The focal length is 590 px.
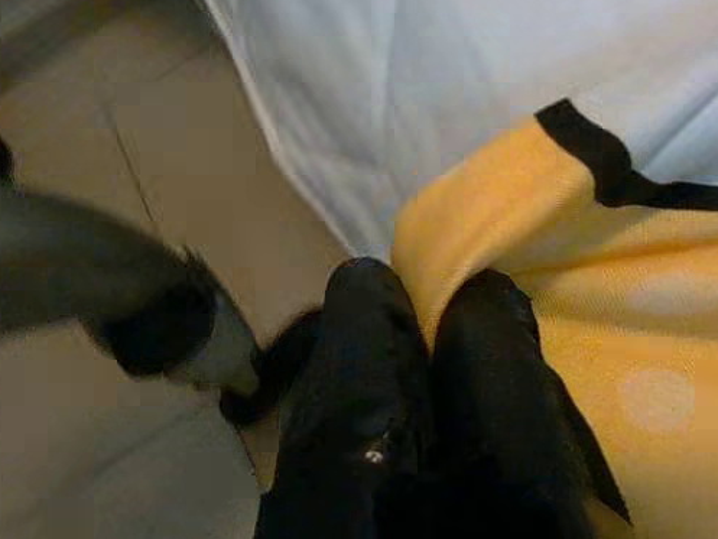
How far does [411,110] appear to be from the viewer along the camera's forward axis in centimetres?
18.3

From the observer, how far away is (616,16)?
14.3 centimetres

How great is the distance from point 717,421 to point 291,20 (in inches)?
7.89

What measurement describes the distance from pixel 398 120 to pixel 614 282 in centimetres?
10.9

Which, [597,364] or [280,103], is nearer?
[597,364]

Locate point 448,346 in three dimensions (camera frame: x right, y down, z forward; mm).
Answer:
(11, 10, 73)

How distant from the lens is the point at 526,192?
0.08m

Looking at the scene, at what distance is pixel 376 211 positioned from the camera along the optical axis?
0.697 ft

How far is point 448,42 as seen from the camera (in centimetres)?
17.0

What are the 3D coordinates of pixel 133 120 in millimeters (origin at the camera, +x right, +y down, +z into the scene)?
(-371, -245, 961)

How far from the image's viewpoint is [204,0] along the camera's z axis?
1.026ft

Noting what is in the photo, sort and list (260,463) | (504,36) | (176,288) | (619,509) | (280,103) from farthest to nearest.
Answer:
(260,463)
(176,288)
(280,103)
(504,36)
(619,509)

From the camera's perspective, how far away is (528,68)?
0.15 metres

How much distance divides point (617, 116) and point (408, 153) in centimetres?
10.9

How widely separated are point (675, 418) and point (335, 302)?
0.06m

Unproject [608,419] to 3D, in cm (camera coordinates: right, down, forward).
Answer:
(4.1, 2.4, 9.6)

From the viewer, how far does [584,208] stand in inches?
3.29

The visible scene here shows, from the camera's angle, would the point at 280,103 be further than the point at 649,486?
Yes

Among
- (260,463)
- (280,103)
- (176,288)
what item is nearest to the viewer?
(280,103)

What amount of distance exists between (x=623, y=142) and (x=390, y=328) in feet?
0.14

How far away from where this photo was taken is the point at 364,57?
0.639 ft

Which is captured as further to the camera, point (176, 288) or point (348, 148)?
point (176, 288)
